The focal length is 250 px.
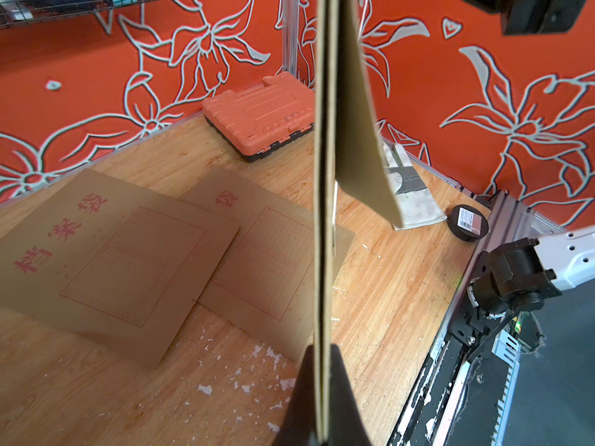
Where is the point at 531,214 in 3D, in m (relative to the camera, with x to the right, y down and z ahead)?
(0.571, -0.020, 0.554)

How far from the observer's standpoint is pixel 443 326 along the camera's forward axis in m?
0.412

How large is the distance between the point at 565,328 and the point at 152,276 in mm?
733

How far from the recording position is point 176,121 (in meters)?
0.670

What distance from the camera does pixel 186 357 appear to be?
38.0 cm

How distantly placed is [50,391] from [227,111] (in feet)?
1.708

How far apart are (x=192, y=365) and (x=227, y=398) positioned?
6.6 cm

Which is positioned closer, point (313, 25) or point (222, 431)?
point (222, 431)

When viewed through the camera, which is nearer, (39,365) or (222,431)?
(222,431)

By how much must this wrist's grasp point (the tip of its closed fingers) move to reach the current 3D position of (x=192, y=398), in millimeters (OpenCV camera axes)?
(-146, 170, 259)

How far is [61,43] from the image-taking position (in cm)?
45.2

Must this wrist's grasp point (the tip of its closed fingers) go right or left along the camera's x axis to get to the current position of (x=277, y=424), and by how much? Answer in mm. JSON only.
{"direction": "left", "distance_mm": 34}

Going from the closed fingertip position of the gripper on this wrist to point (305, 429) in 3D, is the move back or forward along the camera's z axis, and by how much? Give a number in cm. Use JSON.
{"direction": "back", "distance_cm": 3.4}

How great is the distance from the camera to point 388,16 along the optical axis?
556 mm

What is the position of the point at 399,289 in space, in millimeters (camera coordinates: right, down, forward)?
(190, 114, 444)

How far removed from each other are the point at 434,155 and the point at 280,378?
639 millimetres

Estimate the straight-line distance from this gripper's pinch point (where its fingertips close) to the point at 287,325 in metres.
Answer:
0.325

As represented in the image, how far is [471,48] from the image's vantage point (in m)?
0.478

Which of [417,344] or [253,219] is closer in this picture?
[417,344]

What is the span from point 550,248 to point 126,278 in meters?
0.631

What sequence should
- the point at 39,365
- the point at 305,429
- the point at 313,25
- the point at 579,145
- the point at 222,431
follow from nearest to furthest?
the point at 305,429, the point at 222,431, the point at 39,365, the point at 579,145, the point at 313,25

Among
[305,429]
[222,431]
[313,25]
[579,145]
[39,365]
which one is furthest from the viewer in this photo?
[313,25]

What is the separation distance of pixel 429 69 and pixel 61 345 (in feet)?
2.712

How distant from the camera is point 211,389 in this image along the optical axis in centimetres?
36.0

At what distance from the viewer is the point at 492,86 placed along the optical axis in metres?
0.487

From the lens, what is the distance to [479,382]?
0.369 m

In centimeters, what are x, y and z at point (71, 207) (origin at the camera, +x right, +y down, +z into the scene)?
(-40.6, -2.7, 49.9)
